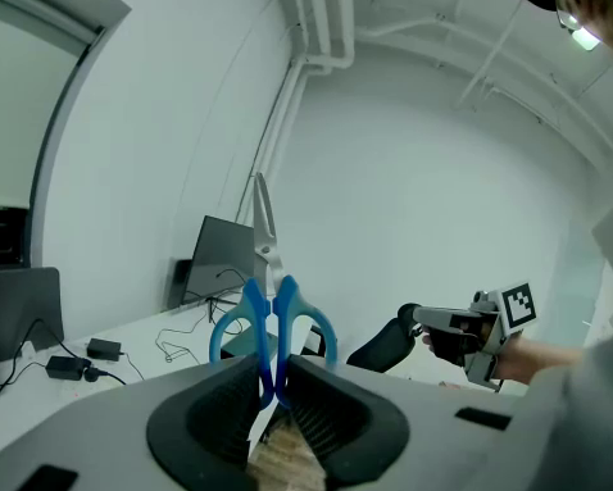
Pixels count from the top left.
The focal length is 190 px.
farther from viewpoint the surface at [443, 289] vs the surface at [153, 250]: The surface at [443, 289]
farther from viewpoint the surface at [294, 89] vs the surface at [104, 178]: The surface at [294, 89]
farther from viewpoint the surface at [114, 292] vs the surface at [336, 151]: The surface at [336, 151]
